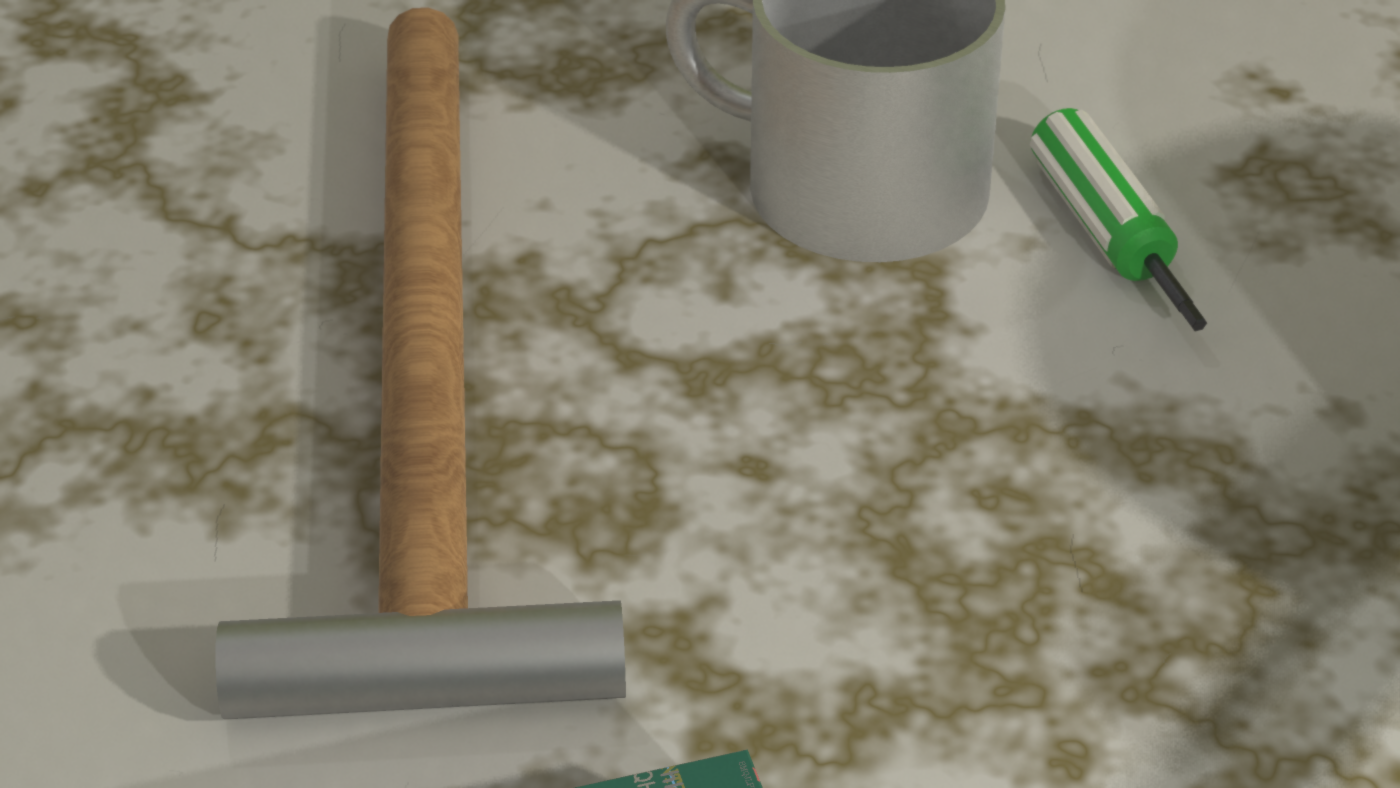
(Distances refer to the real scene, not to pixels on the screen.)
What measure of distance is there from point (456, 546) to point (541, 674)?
0.05 metres

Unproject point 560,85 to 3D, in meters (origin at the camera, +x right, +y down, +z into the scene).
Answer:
(-0.049, -0.109, 1.012)

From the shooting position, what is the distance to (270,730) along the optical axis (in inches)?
30.96

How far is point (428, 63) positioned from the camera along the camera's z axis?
97.8 centimetres

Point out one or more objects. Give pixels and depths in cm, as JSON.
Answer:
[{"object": "mug", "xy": [862, 125], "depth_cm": 90.2}]

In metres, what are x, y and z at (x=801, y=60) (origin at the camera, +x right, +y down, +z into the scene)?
(0.032, -0.104, 0.896)

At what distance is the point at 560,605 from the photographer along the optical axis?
2.585 feet

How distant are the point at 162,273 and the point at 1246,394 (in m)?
0.35

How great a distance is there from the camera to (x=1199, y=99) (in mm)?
1005

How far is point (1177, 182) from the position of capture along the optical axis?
97.0 cm

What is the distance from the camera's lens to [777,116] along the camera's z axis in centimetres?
91.9

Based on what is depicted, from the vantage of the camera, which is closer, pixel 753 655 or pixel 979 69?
pixel 753 655

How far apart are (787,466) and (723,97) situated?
16.2cm

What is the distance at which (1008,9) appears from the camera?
41.23 inches

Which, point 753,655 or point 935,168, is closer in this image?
point 753,655

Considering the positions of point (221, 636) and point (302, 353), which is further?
point (302, 353)

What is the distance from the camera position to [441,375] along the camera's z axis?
0.86 m

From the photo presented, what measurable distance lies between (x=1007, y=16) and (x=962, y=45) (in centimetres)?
9.3
